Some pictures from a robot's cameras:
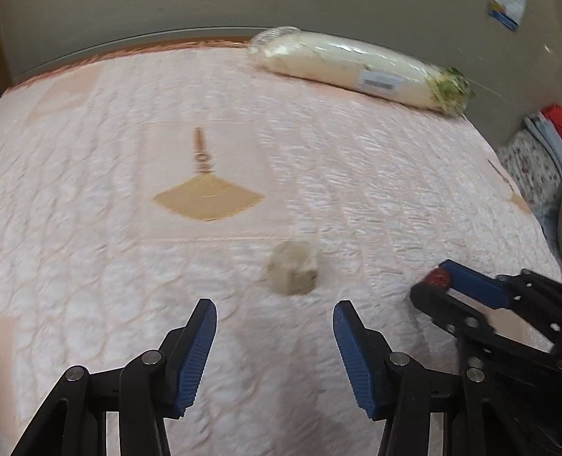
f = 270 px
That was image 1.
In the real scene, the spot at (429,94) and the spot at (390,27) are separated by 384 mm, point to point.
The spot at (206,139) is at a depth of 221 mm.
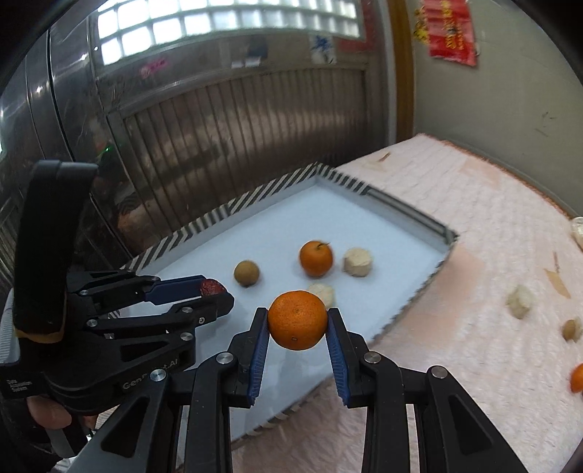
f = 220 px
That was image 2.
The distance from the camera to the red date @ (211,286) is 175 mm.
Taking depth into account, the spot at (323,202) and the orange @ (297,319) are 221 mm apart.
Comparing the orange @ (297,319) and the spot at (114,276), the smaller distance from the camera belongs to the orange @ (297,319).
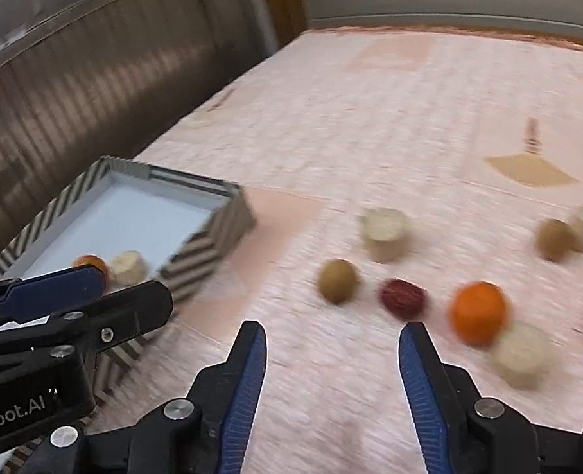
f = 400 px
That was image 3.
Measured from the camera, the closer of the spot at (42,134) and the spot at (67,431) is the spot at (67,431).
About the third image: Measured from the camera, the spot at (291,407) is 190 mm away.
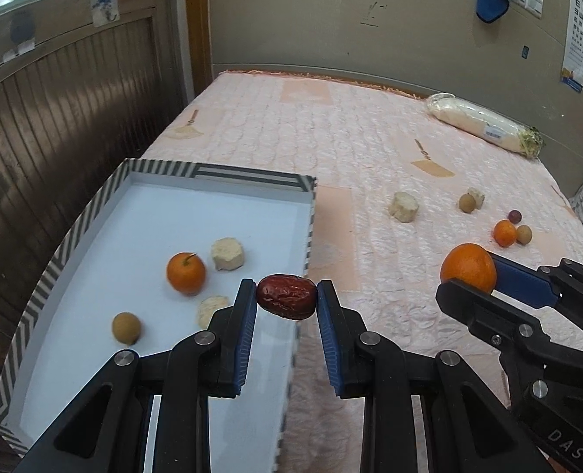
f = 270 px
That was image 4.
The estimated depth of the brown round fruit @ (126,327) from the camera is 162 mm.
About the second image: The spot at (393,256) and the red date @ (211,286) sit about 178 mm from each other.
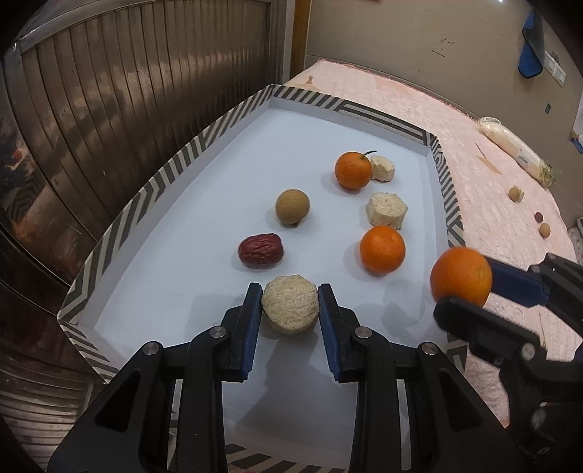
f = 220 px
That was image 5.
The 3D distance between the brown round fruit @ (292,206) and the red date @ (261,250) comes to 38 mm.
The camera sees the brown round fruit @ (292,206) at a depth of 148 mm.
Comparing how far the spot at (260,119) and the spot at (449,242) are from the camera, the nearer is the spot at (449,242).
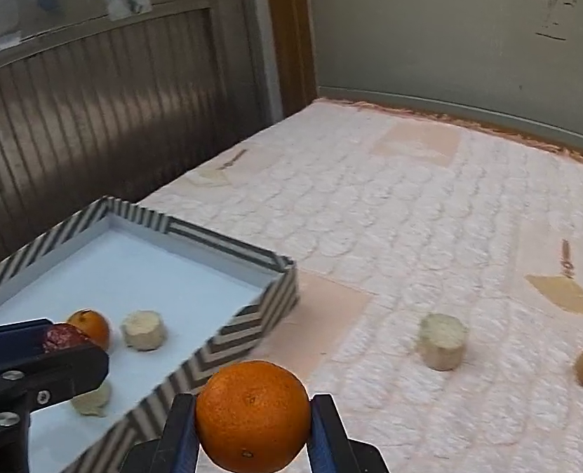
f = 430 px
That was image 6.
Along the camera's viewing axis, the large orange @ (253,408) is 102 mm out.
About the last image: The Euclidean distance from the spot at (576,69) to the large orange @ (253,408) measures 765 mm.
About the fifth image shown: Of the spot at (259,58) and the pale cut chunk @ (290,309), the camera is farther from the spot at (259,58).
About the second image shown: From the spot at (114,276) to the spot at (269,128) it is 397 mm.
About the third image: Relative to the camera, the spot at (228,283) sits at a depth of 265 mm.
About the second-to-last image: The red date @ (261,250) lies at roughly 130 mm from the camera.
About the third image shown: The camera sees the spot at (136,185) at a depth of 391 mm.
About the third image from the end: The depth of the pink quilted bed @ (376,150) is 368 mm.
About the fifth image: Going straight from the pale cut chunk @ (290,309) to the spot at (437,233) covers 151 mm.
